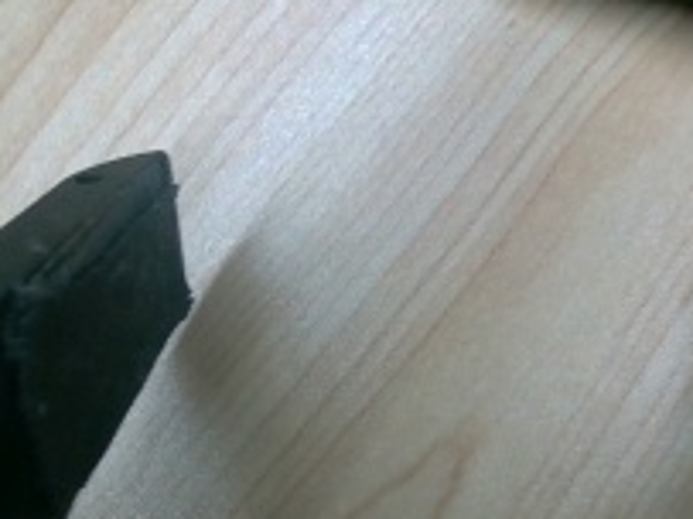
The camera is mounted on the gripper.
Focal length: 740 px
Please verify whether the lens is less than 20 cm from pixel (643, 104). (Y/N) Y.
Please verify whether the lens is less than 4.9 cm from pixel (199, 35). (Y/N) N.
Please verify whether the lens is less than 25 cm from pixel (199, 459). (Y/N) Y.
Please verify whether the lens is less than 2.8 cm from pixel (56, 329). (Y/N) N.
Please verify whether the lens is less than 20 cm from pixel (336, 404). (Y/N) Y.
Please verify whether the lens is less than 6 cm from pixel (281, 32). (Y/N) N.
